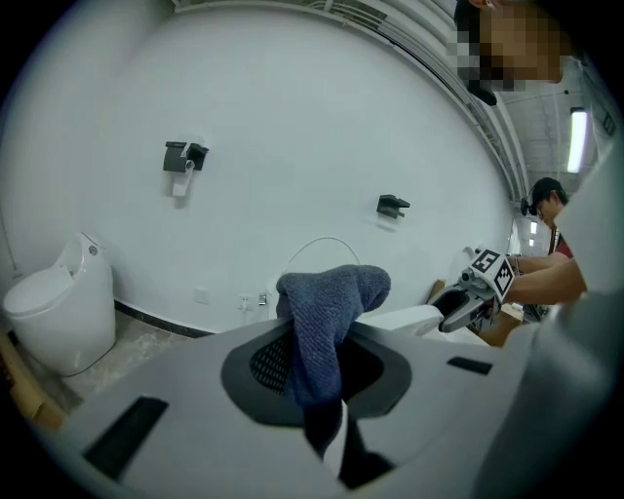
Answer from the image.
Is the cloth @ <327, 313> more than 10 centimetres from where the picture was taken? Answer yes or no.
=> no
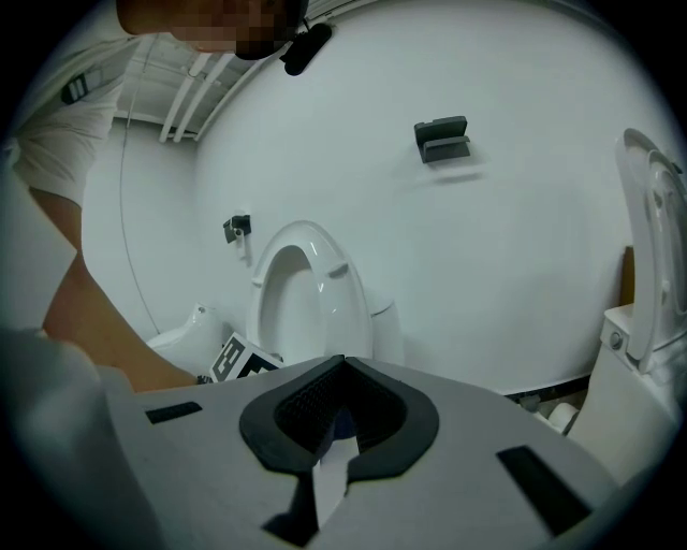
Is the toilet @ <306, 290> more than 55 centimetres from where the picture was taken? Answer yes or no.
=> no
